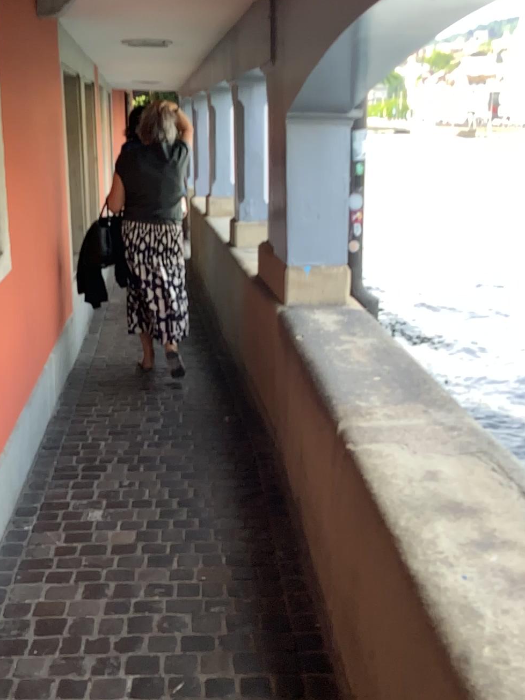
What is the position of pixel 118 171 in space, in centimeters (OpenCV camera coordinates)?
(-84, -104, 483)

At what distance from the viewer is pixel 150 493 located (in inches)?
136

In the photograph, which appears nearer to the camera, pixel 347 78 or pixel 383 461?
pixel 383 461

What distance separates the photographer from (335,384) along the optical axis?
8.94 feet

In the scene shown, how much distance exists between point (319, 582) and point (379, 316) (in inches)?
57.3

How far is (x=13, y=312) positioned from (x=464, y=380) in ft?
5.98

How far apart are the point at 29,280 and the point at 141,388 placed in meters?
1.14

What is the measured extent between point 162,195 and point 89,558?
8.45ft

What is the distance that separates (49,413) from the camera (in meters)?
4.29

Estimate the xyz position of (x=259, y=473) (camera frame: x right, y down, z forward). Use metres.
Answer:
(-0.02, 0.54, 3.68)

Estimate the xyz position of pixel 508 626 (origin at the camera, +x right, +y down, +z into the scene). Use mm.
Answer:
(410, 461, 1432)

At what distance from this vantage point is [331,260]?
12.8ft

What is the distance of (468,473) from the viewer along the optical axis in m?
2.05

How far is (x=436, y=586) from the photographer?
1560 mm

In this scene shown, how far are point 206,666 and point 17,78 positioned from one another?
2403 millimetres

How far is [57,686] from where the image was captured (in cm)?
225

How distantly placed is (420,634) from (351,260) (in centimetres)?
274

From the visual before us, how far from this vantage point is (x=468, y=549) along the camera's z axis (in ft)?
5.52

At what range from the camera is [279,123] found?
12.0 feet
